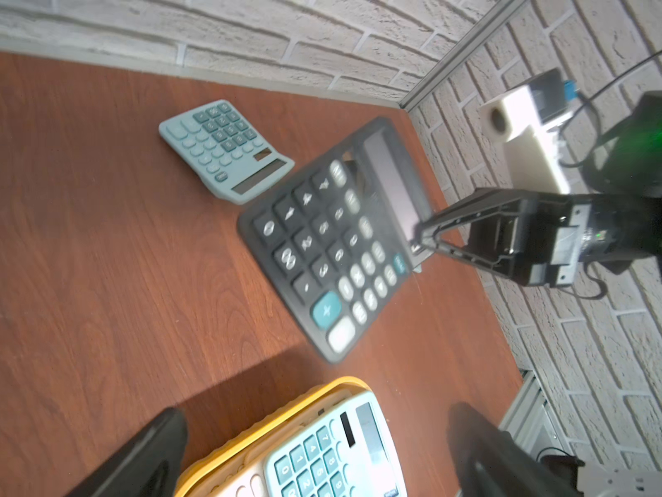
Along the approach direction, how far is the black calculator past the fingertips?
Roughly 4.5 in ahead of the tips.
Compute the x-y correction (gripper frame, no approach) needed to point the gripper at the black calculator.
0.1 in right and 0.7 in up.
